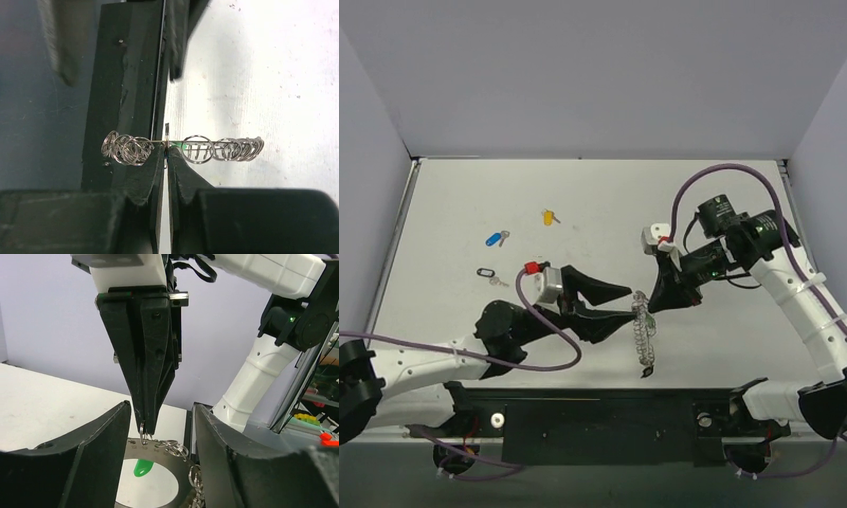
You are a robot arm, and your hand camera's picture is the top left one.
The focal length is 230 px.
**Depth-wise, which is further back, the surface at [185, 180] or the surface at [154, 35]?**
surface at [154, 35]

**Need depth of the surface at [213, 47] from the camera. [mm] Number only.**
407

**Work out whether the surface at [316, 25] or the surface at [83, 144] is the more distant one.**
surface at [83, 144]

**Estimate the camera's range to the surface at [125, 111]. [mm] Number only.**
435

